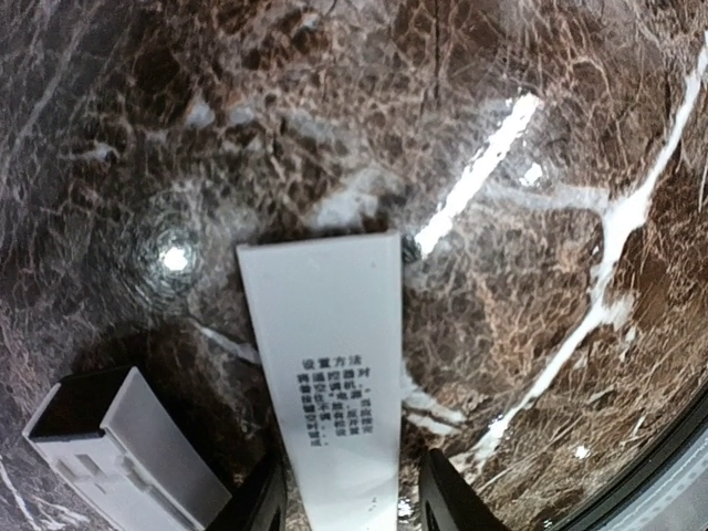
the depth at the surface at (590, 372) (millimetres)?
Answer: 91 millimetres
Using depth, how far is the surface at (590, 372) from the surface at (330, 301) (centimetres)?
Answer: 8.1 centimetres
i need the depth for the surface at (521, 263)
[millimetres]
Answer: 75 millimetres
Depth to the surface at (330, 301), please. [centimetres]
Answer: 6.8 centimetres
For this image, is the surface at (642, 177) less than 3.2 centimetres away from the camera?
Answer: nope
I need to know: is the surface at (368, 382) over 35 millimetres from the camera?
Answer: yep
